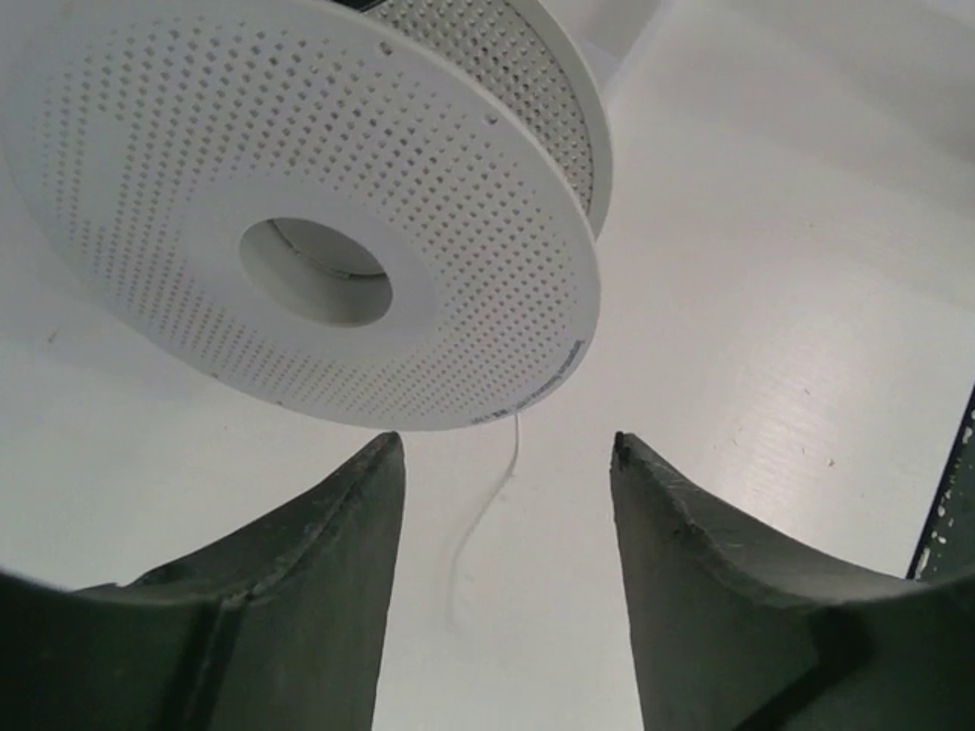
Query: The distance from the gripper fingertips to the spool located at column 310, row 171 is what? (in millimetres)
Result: 99 millimeters
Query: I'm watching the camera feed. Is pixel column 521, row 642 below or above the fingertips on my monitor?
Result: below
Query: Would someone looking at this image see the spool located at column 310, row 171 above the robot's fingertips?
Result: yes
